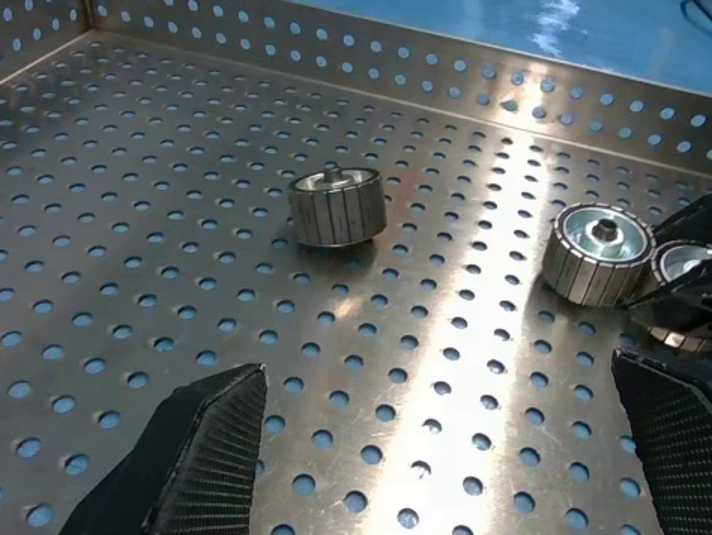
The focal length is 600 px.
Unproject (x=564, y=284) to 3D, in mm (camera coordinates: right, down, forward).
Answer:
(77, 6, 215)

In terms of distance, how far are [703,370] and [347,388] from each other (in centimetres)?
11.7

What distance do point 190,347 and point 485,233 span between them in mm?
126

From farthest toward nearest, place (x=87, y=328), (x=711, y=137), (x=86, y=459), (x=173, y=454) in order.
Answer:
(x=711, y=137) → (x=87, y=328) → (x=86, y=459) → (x=173, y=454)

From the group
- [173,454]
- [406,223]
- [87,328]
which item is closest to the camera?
[173,454]

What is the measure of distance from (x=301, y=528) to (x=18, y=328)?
114 mm

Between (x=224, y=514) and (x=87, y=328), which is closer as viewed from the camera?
(x=224, y=514)

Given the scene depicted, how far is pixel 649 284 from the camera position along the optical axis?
20.1 centimetres

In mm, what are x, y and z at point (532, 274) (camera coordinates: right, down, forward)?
(69, 3, 229)

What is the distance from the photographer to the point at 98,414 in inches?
6.81

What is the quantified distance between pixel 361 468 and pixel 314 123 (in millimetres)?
186

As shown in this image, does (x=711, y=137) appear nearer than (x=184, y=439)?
No

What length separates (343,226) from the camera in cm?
21.4

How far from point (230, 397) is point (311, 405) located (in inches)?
3.63

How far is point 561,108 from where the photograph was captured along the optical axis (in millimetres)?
297

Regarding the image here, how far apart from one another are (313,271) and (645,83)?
188 millimetres

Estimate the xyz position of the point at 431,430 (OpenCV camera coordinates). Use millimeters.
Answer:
(23, 49, 176)

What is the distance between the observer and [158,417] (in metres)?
0.08

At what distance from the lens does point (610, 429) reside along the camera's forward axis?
0.589ft

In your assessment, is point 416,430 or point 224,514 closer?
point 224,514

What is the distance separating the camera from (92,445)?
16.5 centimetres

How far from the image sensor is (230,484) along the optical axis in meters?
0.09

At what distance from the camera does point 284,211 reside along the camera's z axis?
247 millimetres
